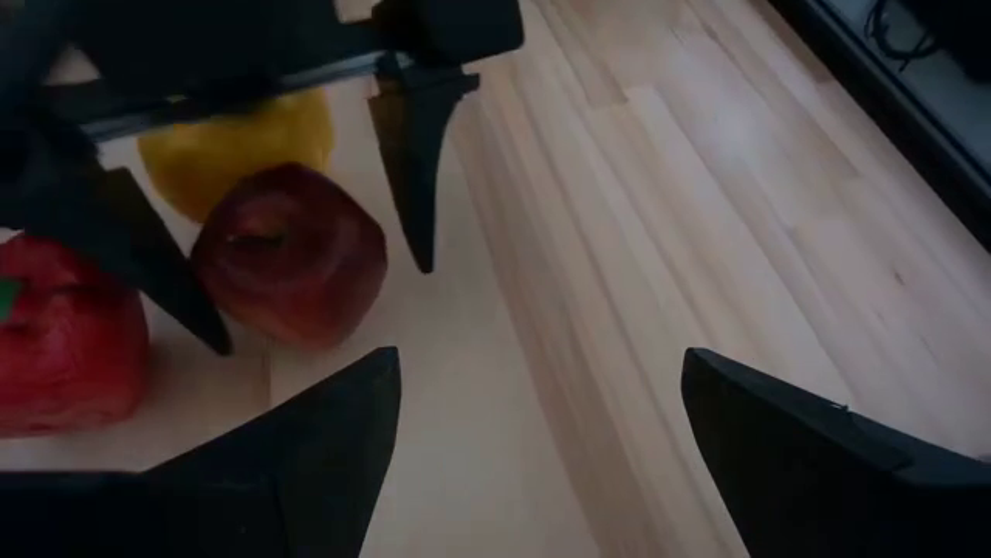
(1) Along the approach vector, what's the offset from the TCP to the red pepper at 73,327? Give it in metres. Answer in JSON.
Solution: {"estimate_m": 0.042}
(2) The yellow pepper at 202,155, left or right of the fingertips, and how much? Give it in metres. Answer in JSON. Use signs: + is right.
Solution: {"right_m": -0.117}
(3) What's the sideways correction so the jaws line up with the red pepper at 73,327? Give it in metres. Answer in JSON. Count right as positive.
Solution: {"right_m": -0.141}
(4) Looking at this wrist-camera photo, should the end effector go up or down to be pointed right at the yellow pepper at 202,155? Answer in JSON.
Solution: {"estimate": "up"}
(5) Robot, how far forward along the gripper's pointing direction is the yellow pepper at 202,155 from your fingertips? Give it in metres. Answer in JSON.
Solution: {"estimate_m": 0.087}
